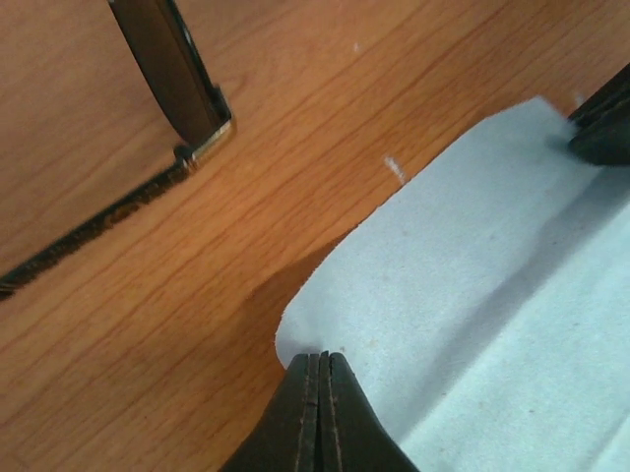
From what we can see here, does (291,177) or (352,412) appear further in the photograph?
(291,177)

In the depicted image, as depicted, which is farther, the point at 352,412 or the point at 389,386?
the point at 389,386

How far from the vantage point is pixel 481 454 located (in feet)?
0.357

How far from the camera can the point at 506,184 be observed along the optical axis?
119 millimetres

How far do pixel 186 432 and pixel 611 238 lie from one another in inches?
5.49

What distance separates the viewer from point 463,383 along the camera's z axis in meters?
0.111

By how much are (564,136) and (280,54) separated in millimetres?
94

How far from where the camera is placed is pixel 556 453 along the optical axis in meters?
0.110

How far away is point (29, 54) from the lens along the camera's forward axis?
0.385 feet

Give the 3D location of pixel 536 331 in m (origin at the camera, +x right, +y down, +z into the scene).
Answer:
(0.067, 0.028, 0.114)

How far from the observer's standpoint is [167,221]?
113 mm

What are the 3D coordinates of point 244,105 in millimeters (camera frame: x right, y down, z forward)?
(-21, -41, 119)

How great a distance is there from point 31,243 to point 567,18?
0.609ft

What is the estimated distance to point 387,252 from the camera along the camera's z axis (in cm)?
11.5

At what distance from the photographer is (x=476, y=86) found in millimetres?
125

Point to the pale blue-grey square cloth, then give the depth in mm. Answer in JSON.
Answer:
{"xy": [492, 296], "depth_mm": 115}

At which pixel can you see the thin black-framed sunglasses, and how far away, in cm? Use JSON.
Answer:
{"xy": [172, 70], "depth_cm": 8.3}

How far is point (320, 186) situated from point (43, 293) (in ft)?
0.279
